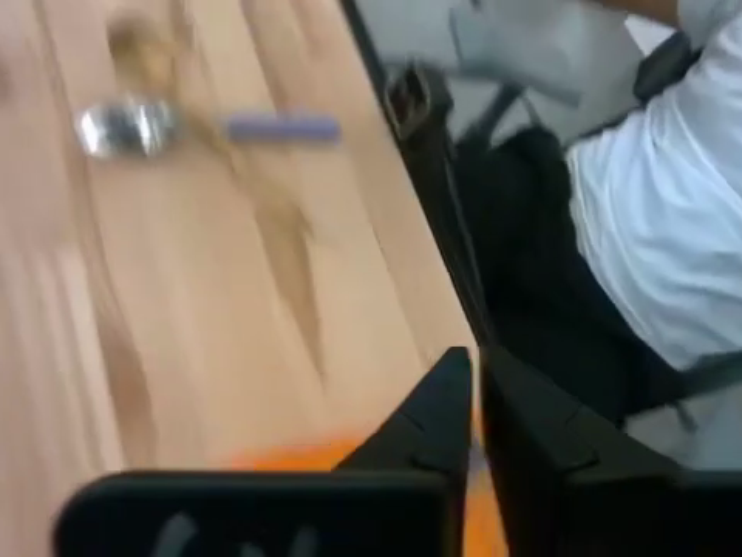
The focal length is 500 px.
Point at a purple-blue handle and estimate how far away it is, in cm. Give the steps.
Location: (249, 126)
Opposite edges: (224, 126), (339, 126)
Apparent size = 339 - 224 = 115 px
Real size: about 8.1 cm
Depth = focal length * real size / apparent size = 500 * 8.1 / 115 = 35.2 cm
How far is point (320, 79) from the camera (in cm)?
38.8
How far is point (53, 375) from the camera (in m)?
0.225
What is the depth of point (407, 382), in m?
0.317
